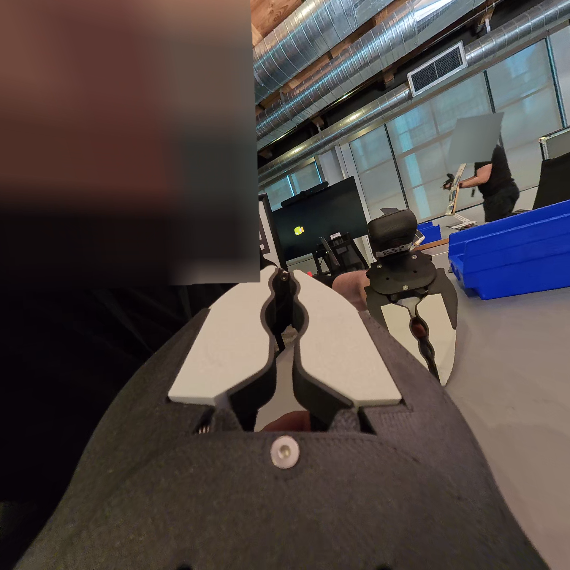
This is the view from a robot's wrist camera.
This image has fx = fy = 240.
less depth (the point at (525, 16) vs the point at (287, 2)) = point at (287, 2)
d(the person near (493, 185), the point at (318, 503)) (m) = 3.1
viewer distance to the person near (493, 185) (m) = 2.3
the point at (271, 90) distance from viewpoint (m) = 2.8
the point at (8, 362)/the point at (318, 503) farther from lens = point at (8, 362)
